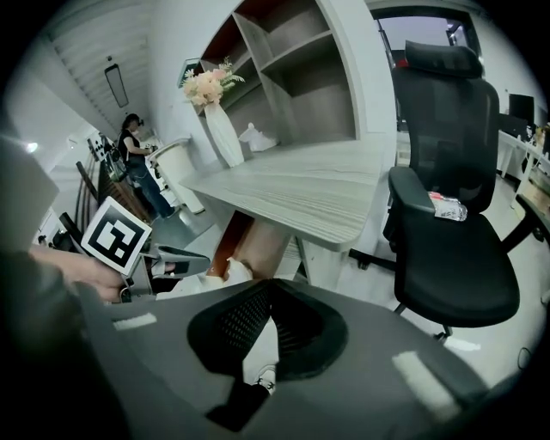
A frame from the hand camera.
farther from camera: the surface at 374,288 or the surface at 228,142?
It would be the surface at 374,288.

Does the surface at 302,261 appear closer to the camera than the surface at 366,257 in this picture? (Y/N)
Y

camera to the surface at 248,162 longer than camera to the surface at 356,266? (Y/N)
N

